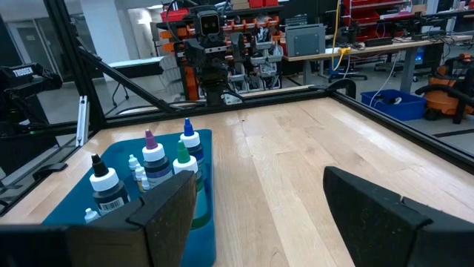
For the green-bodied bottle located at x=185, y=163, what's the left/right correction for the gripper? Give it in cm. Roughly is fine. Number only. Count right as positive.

-7

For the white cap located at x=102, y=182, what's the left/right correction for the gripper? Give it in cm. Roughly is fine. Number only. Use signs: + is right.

-16

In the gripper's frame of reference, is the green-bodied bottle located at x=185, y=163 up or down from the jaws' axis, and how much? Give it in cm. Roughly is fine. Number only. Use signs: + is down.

7

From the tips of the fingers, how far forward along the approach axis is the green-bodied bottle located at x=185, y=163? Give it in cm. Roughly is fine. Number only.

15

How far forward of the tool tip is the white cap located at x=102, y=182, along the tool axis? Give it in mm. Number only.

121

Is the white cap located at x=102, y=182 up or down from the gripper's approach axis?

down

